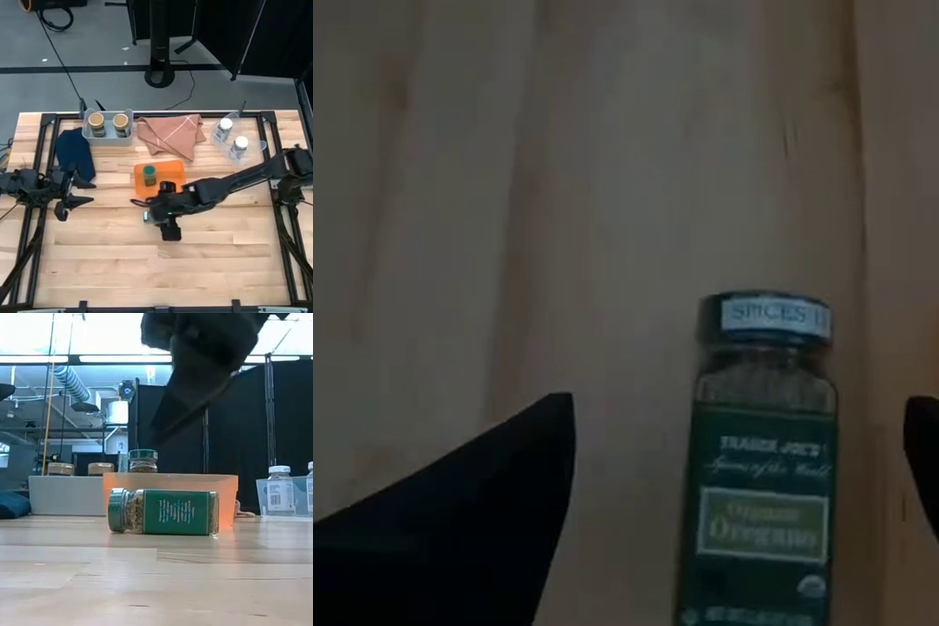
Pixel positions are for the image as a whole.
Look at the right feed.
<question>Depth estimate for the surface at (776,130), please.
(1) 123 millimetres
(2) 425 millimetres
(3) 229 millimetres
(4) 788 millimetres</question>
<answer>3</answer>
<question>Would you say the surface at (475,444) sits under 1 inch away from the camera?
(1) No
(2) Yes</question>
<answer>1</answer>
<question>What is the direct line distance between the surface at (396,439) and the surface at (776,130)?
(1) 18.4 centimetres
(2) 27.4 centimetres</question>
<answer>1</answer>
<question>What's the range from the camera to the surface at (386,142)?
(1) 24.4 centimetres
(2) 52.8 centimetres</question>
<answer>1</answer>
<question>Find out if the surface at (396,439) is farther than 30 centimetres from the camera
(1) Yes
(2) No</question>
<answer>2</answer>
